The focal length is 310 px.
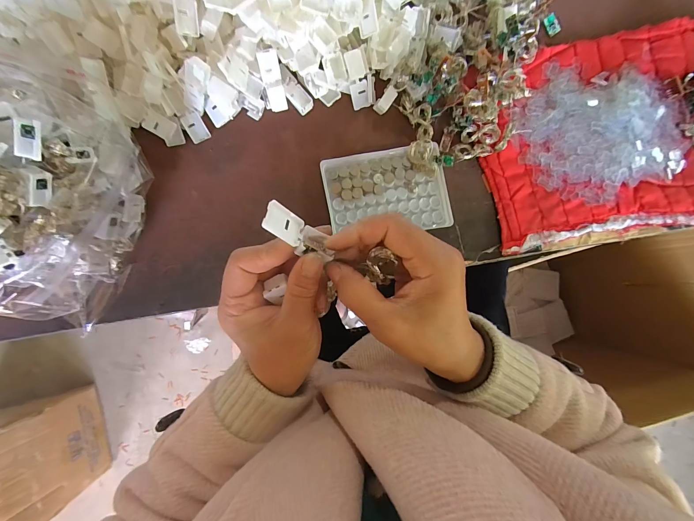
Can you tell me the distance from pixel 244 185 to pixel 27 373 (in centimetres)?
127.9

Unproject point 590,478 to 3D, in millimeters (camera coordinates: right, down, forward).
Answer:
(132, 118, 170)

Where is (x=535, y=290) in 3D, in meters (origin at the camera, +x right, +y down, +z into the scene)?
(0.590, 0.093, 0.983)

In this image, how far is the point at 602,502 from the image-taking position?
161mm

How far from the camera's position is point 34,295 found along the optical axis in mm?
240

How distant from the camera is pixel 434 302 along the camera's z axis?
19.1cm

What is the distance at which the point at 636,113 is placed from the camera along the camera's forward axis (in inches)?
13.09

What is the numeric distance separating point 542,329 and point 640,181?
0.75m

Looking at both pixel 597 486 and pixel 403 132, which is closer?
pixel 597 486

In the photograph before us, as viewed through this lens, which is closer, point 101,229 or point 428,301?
point 428,301

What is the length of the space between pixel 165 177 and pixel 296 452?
302mm

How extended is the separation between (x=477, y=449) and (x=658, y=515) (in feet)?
0.27

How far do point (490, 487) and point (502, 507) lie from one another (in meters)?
0.01

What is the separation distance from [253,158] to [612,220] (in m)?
0.40

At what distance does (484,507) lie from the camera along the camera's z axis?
15.4 cm

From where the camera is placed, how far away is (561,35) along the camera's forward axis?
354mm

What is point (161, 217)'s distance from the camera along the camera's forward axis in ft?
1.11

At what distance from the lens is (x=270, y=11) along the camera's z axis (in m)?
0.28

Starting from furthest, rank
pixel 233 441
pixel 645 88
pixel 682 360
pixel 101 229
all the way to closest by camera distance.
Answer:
pixel 682 360 > pixel 645 88 > pixel 101 229 > pixel 233 441

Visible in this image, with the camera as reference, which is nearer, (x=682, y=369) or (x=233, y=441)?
(x=233, y=441)

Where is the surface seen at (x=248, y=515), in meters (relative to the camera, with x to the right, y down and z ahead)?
(-0.059, 0.155, 0.190)

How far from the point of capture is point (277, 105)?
331 millimetres

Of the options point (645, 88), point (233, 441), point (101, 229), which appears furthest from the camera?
point (645, 88)
